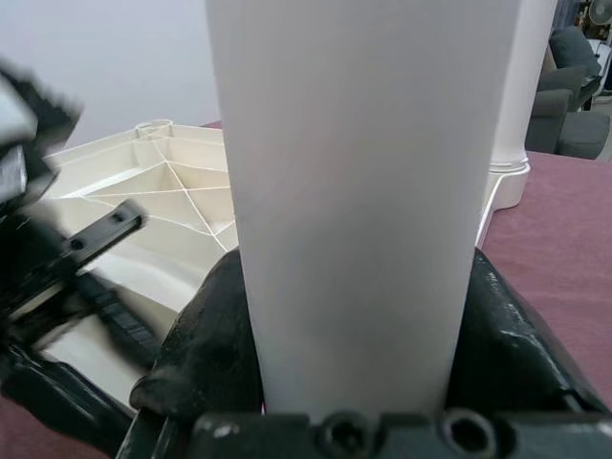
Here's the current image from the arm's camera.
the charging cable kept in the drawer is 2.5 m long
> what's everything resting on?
a maroon, cloth-like surface
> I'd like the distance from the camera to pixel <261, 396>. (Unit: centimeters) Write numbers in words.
seven centimetres
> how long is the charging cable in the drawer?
2.5 m
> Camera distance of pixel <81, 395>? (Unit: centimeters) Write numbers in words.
thirteen centimetres
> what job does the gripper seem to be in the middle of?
it looks like it's putting together a small plastic table or stool by adding its legs.
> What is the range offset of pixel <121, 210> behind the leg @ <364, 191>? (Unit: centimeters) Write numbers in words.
twelve centimetres
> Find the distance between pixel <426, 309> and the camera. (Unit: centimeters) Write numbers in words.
five centimetres
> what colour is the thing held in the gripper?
it's white, looking a bit grey in the shade.
